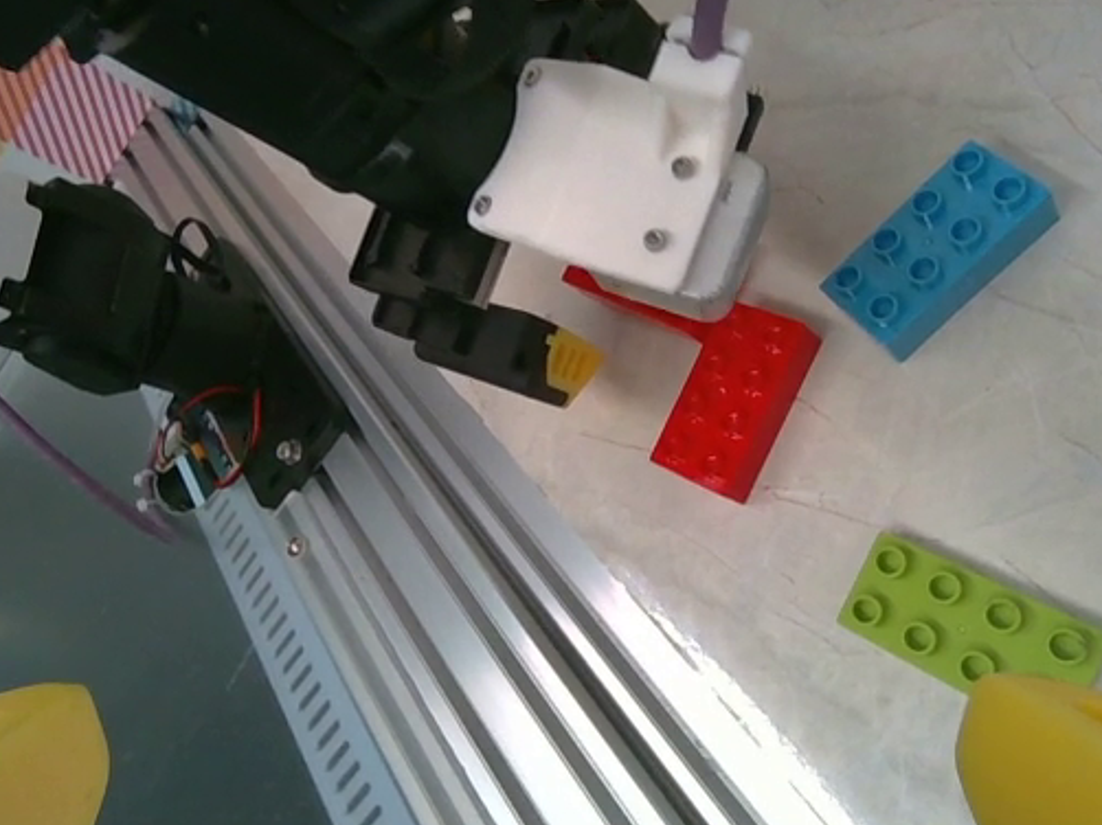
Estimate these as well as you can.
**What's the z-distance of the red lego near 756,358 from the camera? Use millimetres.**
Its depth is about 292 mm.

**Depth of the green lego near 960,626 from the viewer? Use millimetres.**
The depth is 240 mm.

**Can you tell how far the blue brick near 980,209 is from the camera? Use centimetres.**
Around 25.9 cm.

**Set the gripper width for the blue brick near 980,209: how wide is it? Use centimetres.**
About 3.5 cm.

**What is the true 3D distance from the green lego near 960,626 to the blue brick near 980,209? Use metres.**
It's about 0.124 m.

